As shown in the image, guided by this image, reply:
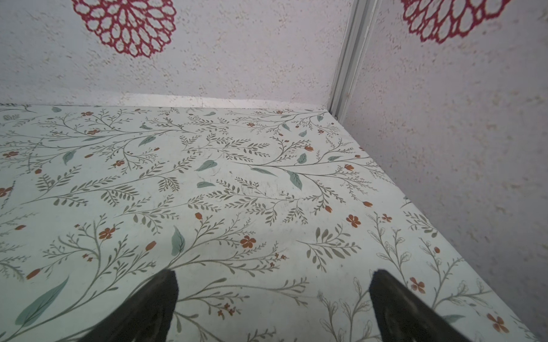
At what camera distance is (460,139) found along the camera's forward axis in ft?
0.884

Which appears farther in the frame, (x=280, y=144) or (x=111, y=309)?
(x=280, y=144)

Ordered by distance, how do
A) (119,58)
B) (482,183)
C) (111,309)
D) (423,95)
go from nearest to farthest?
(111,309) < (482,183) < (423,95) < (119,58)

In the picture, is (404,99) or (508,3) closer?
(508,3)

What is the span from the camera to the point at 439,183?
29.9 centimetres

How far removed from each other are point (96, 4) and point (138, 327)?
20.39 inches

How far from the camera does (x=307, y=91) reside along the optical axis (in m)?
0.518

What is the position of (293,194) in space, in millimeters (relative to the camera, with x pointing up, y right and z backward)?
(-29, 27, -270)

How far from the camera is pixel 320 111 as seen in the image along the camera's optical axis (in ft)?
1.633

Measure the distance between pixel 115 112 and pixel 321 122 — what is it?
0.415 meters

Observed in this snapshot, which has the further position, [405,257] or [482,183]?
[482,183]

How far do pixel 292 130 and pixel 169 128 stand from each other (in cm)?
23.0

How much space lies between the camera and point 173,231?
21.2cm

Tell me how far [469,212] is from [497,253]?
4.8cm

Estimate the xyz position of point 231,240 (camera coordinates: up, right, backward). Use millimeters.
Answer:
(-67, -44, -210)

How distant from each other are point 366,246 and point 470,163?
7.10 inches

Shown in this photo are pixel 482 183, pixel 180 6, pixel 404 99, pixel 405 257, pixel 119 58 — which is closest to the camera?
pixel 405 257

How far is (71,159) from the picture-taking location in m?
0.277

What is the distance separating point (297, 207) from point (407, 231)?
0.131 m

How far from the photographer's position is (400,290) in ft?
0.257

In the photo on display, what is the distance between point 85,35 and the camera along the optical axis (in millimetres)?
380

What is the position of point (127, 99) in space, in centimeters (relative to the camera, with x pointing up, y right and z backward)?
(15.1, -32.6, -44.8)

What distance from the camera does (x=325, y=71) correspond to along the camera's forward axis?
495mm
